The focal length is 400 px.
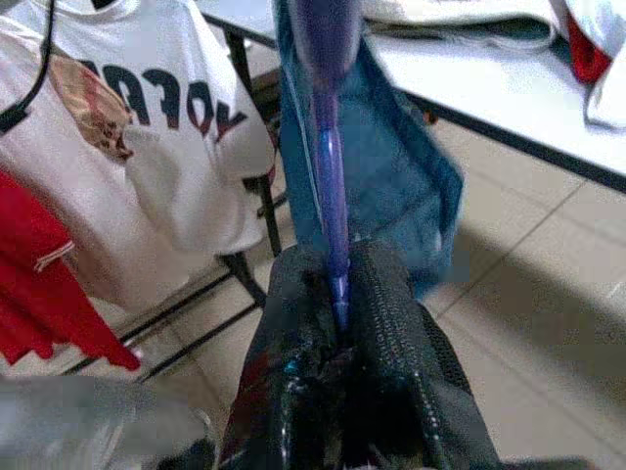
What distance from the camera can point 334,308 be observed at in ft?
0.236

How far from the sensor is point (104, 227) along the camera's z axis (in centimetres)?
66.0

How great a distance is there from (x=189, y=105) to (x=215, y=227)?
9.81 inches

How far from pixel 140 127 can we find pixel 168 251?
248 mm

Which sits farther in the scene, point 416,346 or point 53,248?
point 53,248

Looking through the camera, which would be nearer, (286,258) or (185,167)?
(286,258)

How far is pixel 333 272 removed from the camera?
7.7 cm

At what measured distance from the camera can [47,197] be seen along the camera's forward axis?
0.593 metres

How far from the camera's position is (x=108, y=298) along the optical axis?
2.522 ft

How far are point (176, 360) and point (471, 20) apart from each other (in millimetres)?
922

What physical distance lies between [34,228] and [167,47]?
0.313 metres

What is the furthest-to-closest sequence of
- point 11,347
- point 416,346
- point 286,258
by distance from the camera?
point 11,347, point 286,258, point 416,346

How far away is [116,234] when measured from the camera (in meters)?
0.680

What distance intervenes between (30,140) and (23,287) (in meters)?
0.218

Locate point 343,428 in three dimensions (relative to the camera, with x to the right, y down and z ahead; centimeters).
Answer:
(0.5, 3.2, 6.3)

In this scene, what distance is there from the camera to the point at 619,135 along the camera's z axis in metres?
0.307

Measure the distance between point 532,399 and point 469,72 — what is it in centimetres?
75.3

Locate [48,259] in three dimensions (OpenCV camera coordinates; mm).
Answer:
(-378, 43, 561)

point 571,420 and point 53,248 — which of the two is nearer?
point 53,248

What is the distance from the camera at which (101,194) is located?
2.049ft

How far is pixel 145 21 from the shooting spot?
21.23 inches

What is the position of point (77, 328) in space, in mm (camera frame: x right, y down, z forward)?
(-415, 174, 693)

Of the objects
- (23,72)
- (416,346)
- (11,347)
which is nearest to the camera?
(416,346)
